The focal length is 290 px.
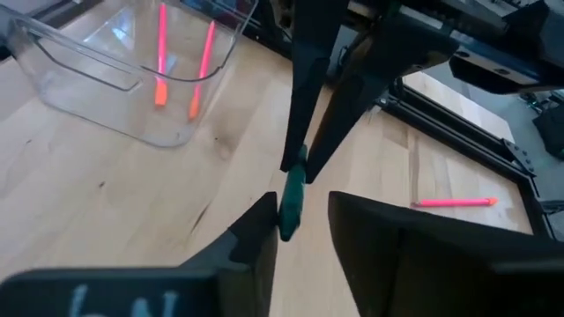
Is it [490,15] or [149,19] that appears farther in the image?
[149,19]

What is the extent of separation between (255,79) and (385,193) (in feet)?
0.764

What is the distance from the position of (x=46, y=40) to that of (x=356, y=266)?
9.67 inches

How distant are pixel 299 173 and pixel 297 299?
18.4 cm

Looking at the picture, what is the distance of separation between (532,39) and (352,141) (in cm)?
30.1

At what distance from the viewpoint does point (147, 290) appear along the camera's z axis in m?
0.035

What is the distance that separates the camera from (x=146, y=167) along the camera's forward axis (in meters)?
0.272

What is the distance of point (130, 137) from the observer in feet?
0.925

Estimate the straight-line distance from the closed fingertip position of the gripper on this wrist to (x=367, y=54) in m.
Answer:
0.066

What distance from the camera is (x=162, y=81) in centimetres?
21.2

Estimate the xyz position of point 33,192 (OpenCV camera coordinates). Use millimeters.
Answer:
(-198, 27, 226)

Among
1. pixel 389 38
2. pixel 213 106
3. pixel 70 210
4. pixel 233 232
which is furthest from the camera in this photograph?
pixel 213 106

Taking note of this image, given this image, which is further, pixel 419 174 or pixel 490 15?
pixel 419 174

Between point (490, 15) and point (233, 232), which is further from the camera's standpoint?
point (490, 15)

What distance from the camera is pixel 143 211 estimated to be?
25.0cm

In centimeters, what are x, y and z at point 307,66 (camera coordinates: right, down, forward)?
(1.1, -3.9, 12.0)

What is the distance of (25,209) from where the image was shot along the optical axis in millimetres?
219

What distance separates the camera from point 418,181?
0.413m

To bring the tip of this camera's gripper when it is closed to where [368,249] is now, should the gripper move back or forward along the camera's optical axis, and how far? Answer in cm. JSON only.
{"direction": "back", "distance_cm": 3.2}

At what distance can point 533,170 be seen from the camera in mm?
516

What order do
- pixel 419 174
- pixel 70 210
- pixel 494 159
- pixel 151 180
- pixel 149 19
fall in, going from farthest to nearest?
pixel 494 159
pixel 419 174
pixel 149 19
pixel 151 180
pixel 70 210

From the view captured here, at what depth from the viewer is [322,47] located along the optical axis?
0.117 metres

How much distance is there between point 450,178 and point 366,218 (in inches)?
17.39

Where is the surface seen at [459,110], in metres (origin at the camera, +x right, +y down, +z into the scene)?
(0.359, -0.097, 0.568)

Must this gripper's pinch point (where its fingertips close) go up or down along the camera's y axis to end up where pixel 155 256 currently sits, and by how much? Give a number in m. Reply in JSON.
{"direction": "down", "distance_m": 0.063}

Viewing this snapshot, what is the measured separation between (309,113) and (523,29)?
0.288 feet

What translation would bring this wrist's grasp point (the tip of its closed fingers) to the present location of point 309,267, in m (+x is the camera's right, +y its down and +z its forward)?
(0.019, 0.089, 0.173)
